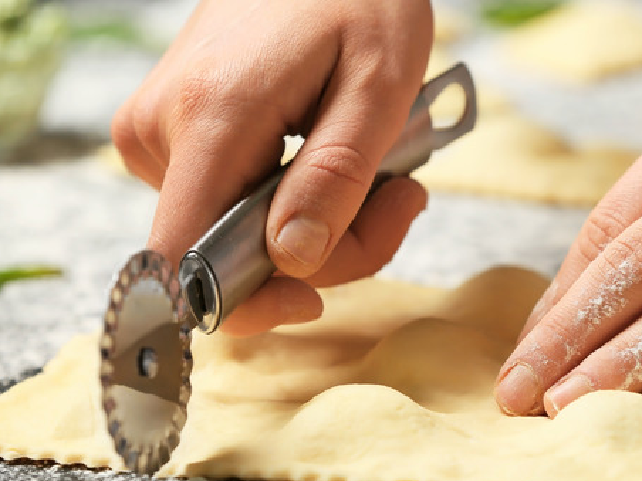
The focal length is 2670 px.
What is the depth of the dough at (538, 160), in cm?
87.1
